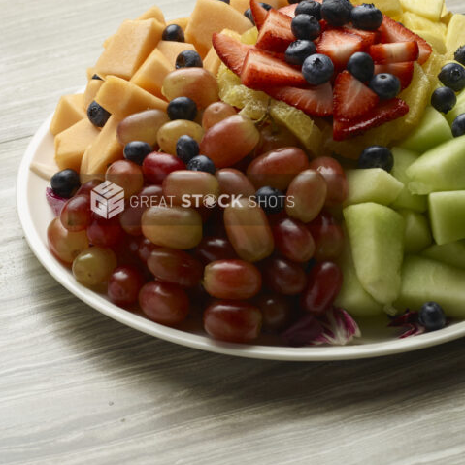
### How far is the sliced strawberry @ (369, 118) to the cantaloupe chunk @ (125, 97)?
13.3 cm

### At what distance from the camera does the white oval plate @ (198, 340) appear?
72.4 cm

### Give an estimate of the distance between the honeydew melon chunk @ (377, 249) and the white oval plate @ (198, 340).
10.1 cm

